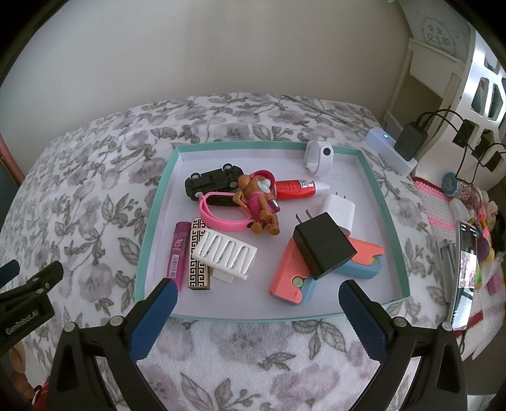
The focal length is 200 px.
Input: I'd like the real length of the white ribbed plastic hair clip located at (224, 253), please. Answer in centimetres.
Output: 4.9 cm
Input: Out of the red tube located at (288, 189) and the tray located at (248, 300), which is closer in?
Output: The tray
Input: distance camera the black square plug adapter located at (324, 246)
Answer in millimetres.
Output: 160 mm
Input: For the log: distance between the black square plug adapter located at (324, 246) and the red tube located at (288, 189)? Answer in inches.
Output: 3.7 in
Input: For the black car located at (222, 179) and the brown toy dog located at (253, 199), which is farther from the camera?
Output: The black car
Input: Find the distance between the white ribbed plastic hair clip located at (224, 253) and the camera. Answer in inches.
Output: 6.3 in
